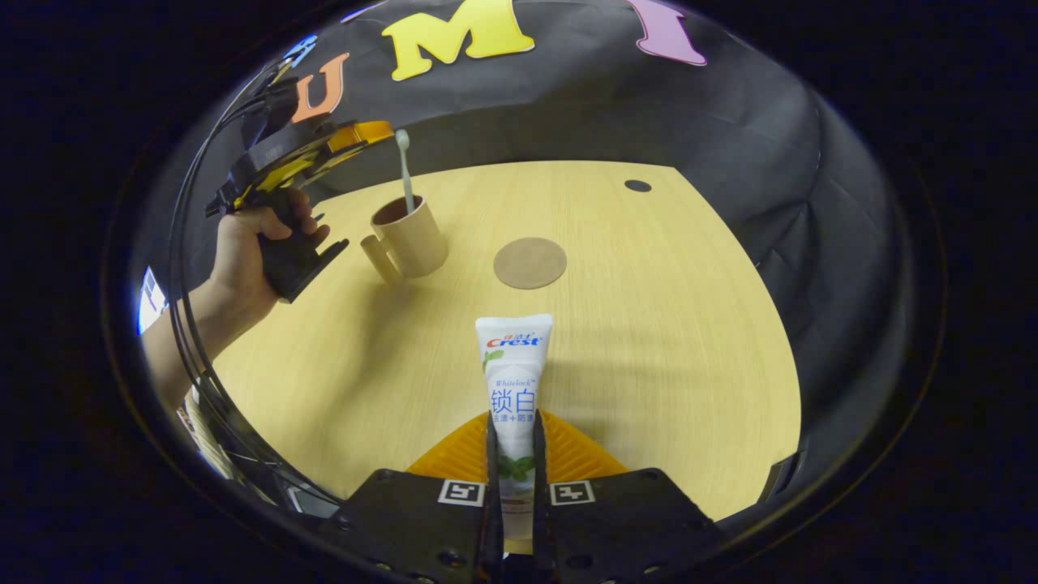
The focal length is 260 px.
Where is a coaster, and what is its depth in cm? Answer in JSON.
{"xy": [529, 263], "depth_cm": 34.4}
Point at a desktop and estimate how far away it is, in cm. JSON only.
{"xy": [665, 325], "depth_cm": 26.0}
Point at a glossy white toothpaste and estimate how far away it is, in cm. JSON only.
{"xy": [512, 382], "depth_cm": 13.7}
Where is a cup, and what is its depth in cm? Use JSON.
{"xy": [407, 238], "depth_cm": 29.3}
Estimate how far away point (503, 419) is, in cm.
12.2
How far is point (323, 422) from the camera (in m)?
0.227
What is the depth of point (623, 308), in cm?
28.2
